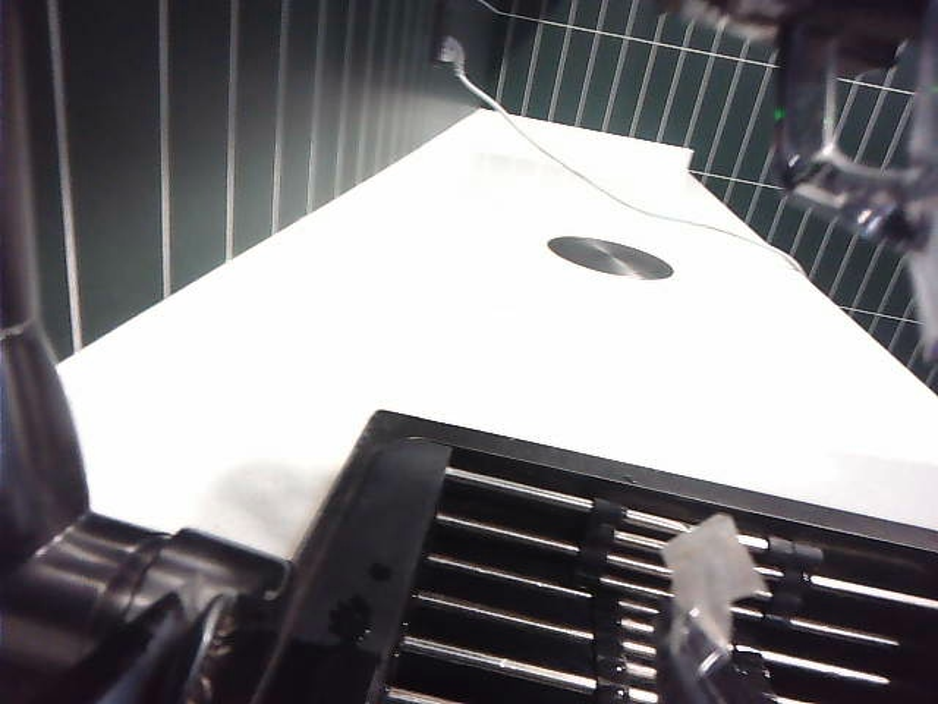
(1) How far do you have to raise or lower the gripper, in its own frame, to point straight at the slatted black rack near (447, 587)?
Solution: down by 221 millimetres
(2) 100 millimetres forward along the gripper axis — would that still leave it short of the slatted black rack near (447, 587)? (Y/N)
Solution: Y
